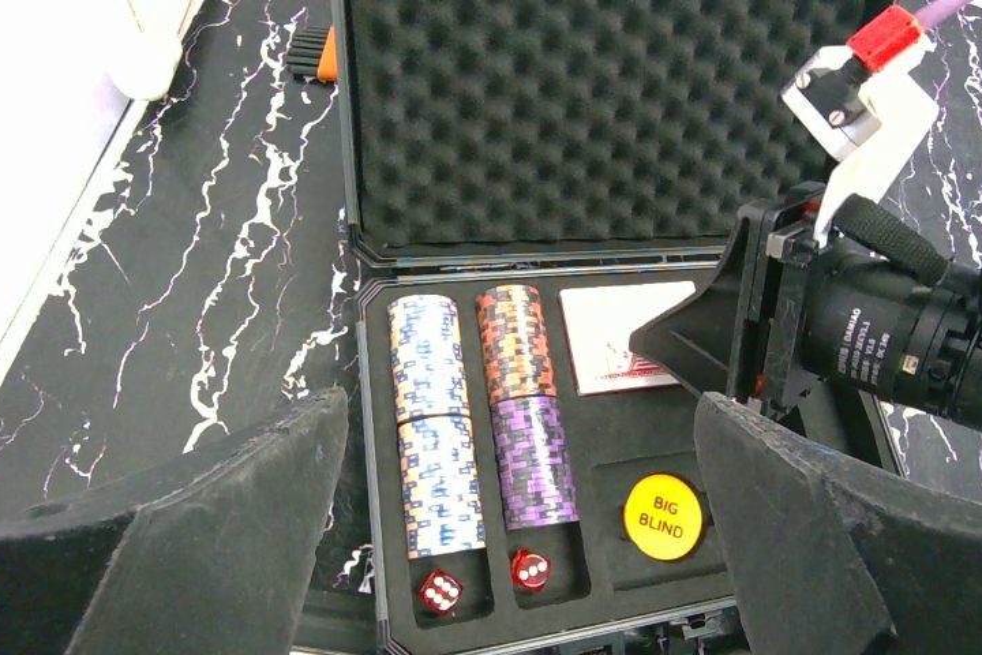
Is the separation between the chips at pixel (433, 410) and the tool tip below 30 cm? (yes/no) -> Yes
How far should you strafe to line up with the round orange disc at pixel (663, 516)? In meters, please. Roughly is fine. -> 0.08 m right
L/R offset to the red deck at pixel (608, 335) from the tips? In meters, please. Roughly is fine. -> 0.05 m right
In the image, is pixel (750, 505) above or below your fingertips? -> Below
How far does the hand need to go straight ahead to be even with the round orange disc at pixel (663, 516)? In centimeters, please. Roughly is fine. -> 6 cm
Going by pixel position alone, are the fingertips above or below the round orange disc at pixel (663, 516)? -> Above
